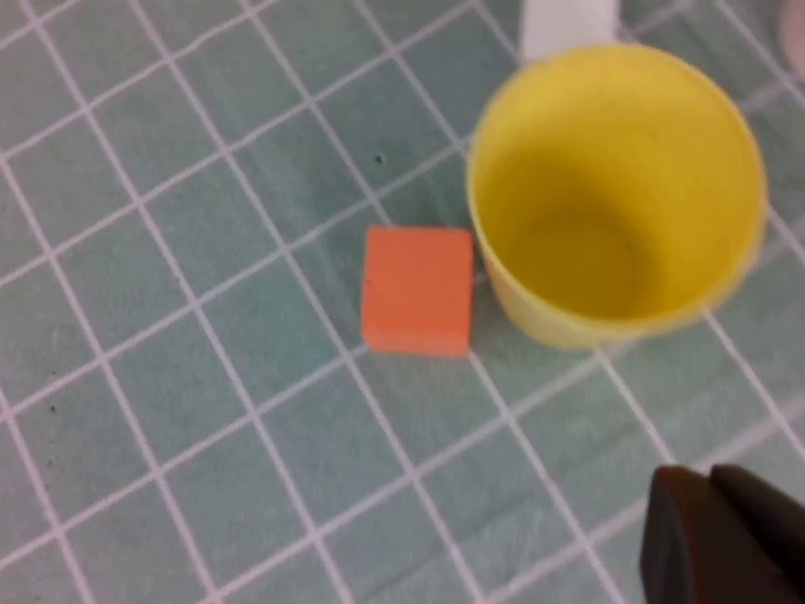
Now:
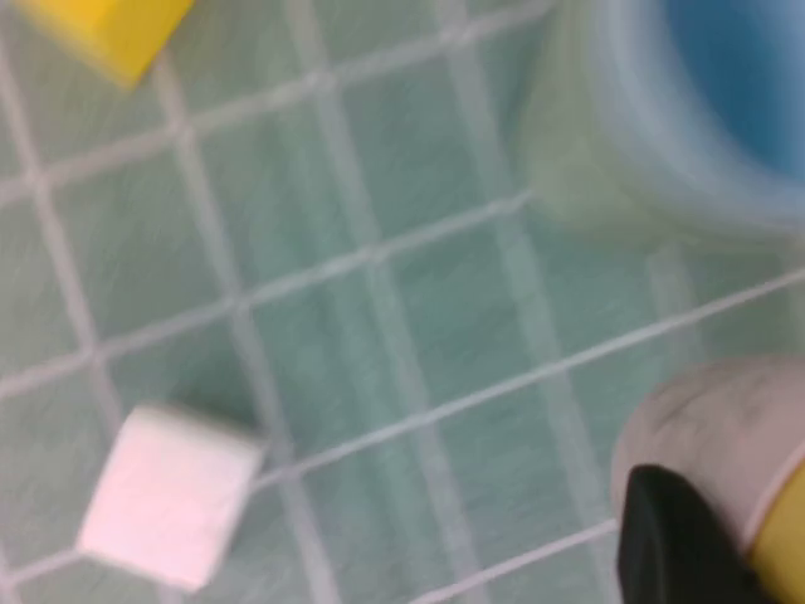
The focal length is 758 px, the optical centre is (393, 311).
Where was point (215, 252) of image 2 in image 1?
out of view
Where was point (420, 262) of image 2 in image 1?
out of view
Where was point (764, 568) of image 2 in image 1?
on the gripper
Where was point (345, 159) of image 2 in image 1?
out of view
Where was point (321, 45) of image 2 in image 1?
out of view
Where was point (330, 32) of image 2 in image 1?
out of view
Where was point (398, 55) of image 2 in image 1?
out of view
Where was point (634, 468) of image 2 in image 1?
on the gripper
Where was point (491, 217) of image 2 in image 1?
out of view
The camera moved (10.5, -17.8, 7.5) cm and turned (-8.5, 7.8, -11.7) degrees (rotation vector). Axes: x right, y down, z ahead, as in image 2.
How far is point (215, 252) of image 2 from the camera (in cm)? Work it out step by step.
In image 1: out of view, so can't triangulate
Depth by eye ~ 23.1 cm
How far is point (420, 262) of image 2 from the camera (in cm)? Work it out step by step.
In image 1: out of view, so can't triangulate
Depth by eye ~ 24.0 cm
